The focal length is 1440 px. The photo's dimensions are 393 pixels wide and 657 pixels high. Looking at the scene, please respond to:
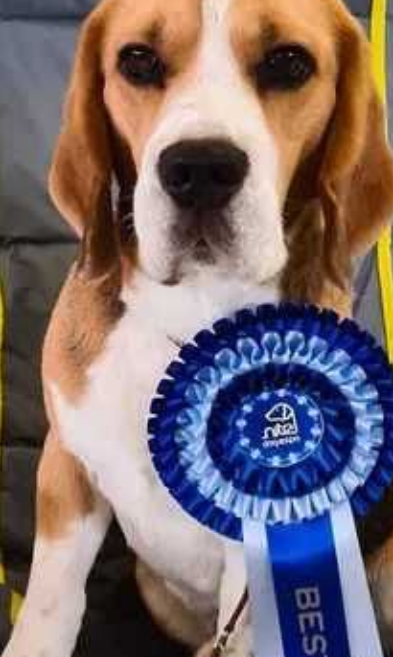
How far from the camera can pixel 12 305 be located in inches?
43.9

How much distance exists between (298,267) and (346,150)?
88 millimetres

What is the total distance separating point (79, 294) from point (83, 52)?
173mm

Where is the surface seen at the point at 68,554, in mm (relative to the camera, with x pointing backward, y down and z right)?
(-1035, 163, -92)

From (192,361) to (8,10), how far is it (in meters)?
0.36

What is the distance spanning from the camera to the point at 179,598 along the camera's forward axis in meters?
1.04

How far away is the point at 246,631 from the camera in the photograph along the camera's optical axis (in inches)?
38.6

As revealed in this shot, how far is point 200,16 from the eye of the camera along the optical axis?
0.88 m

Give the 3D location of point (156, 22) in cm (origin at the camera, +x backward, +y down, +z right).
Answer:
(-91, -19, -3)

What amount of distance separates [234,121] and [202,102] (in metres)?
0.02

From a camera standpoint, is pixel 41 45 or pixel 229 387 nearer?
pixel 229 387

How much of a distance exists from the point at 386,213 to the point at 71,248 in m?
0.24

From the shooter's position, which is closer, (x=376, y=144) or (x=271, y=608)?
(x=271, y=608)

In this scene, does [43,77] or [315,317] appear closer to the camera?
[315,317]

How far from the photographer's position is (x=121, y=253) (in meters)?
0.99

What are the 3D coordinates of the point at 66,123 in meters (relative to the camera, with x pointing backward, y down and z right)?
(-1.01, -0.14, -0.09)

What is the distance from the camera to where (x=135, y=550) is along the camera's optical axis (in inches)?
40.9

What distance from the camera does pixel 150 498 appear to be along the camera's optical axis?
3.25 ft

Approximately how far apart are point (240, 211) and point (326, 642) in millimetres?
257

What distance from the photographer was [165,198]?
2.78 feet

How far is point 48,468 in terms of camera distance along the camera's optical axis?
3.49 ft
